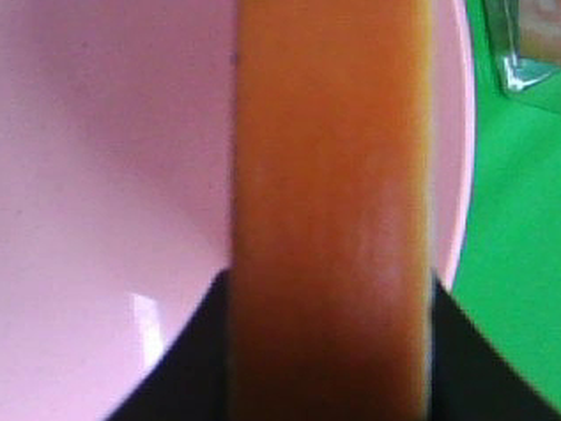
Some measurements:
Q1. What's the distance from my viewpoint to pixel (x=66, y=206), in inches?
A1. About 7.2 inches

Q2. What's the distance from my viewpoint to pixel (x=27, y=98), in inches?
A2. About 6.8 inches

Q3. What's the distance from my viewpoint to pixel (x=68, y=292), in inches?
A3. About 7.4 inches

Q4. What's the distance from my viewpoint to pixel (x=27, y=197), in inches?
A4. About 7.0 inches

Q5. What's the distance from my viewpoint to pixel (x=211, y=147), in inches?
A5. About 7.9 inches

